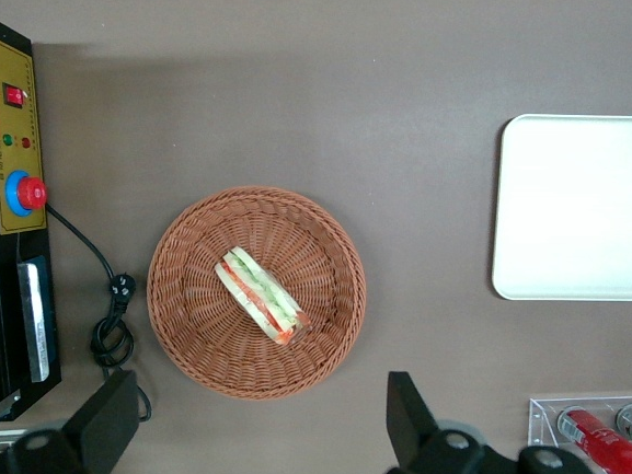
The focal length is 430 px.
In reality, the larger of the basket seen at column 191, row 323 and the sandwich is the basket.
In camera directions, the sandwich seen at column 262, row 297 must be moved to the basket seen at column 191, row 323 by 110 mm to the left, 50 mm down and 86 mm forward.
